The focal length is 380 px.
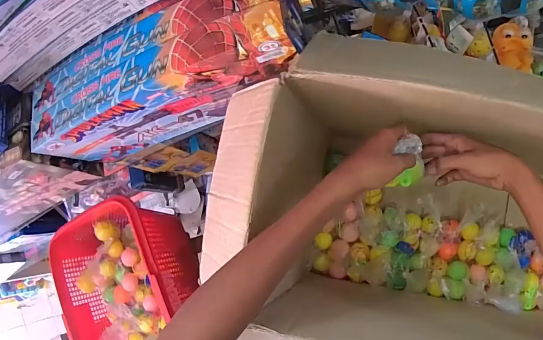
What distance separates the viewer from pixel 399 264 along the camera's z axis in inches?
25.13

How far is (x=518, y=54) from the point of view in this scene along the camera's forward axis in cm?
68.3

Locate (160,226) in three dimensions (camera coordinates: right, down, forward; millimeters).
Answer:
(-212, 98, 686)

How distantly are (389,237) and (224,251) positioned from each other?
0.347 meters

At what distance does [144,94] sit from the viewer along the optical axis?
44.4 cm

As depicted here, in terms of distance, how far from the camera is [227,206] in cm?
44.1

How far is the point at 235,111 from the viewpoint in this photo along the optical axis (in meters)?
0.488

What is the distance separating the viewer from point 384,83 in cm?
36.8

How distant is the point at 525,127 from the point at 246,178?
31.2 centimetres

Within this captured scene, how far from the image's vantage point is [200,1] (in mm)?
416

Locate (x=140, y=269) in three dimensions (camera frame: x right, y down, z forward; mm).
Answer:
(-277, 189, 725)

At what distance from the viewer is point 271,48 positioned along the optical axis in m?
0.405

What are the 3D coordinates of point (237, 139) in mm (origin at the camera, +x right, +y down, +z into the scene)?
(-43, -37, 463)

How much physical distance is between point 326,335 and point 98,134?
0.420 metres

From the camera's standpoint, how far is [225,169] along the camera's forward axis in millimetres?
471

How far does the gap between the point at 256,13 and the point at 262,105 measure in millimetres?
103
